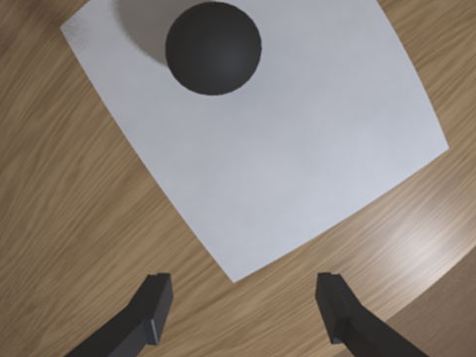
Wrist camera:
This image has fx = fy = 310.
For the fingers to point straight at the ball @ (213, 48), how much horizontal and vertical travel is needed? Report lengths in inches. Translate 0.7 inches left and 4.3 inches up.
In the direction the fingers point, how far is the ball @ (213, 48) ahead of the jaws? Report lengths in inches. Approx. 3.6 inches.
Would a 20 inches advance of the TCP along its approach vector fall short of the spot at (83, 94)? no
